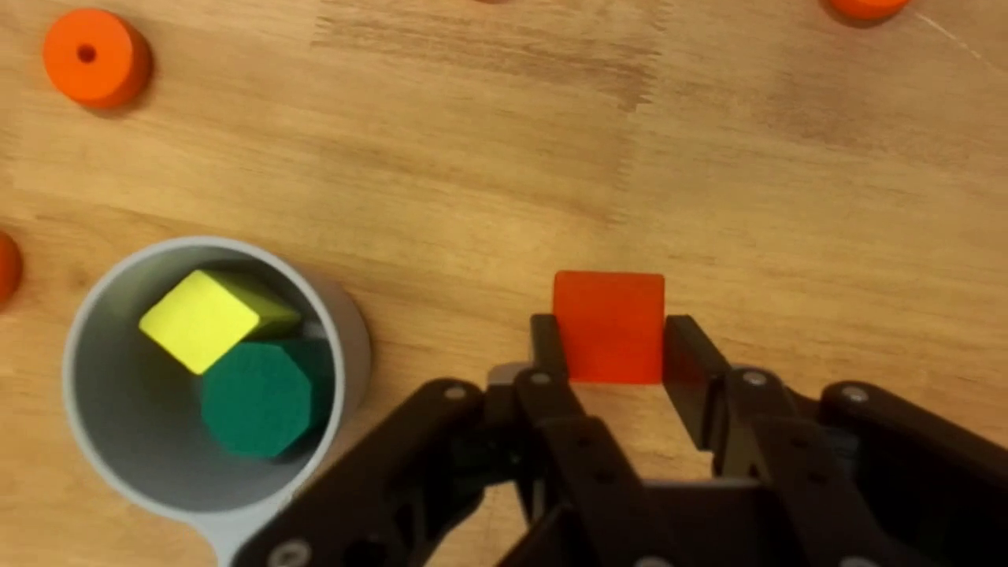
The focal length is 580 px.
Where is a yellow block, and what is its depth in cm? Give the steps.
Location: (201, 322)
Endpoints: (175, 359), (258, 284)
Size in the image = √((258 − 175)² + (359 − 284)²) = 112 px
Actual size ≈ 3.7 cm
Depth = focal length × actual size / size in the image = 580 × 3.7 / 112 = 19.2 cm
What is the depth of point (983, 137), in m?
0.223
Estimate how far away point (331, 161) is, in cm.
23.0
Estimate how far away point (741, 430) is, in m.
0.109
